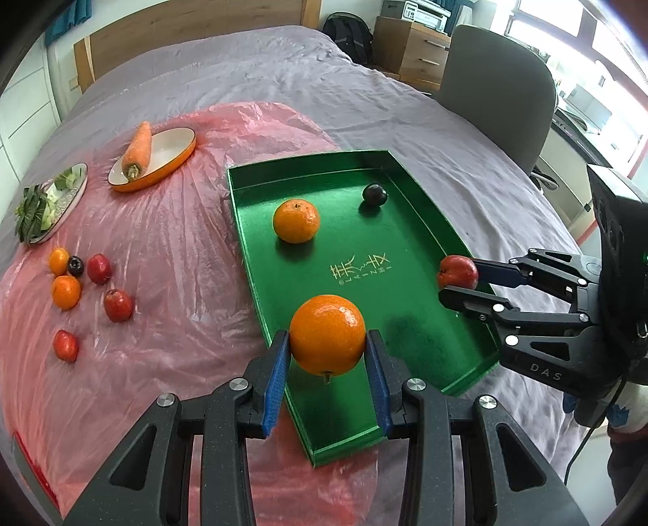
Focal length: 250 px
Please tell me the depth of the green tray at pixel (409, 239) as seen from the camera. 0.271 m
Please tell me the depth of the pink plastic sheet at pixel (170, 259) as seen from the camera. 0.215 m
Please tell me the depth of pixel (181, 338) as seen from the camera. 0.181 m
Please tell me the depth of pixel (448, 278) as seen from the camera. 0.163 m
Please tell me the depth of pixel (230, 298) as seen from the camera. 0.205 m
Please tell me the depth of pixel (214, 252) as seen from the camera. 0.224 m
